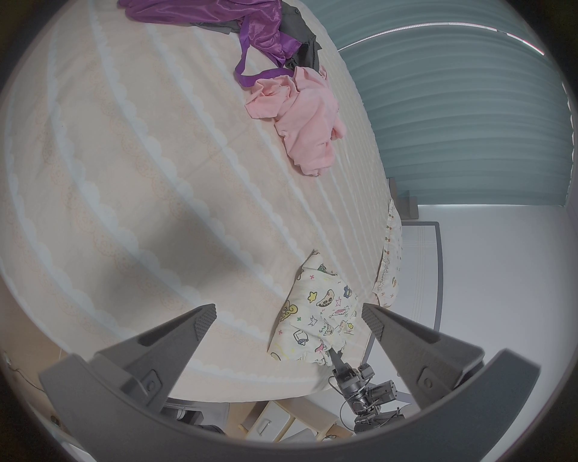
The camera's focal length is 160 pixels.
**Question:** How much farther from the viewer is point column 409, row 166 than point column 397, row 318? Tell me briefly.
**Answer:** About 44.8 inches further away.

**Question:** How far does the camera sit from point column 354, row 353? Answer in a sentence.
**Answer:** It's 24.1 inches away.

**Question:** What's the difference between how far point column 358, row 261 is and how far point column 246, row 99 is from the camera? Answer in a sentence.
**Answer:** It's 13.5 inches deeper.

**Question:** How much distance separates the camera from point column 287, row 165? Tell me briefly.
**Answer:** Around 10.4 inches.

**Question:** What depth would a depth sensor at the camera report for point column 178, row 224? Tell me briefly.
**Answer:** 5.6 inches from the camera.

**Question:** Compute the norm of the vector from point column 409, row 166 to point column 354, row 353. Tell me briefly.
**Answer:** Looks like 63.2 inches.

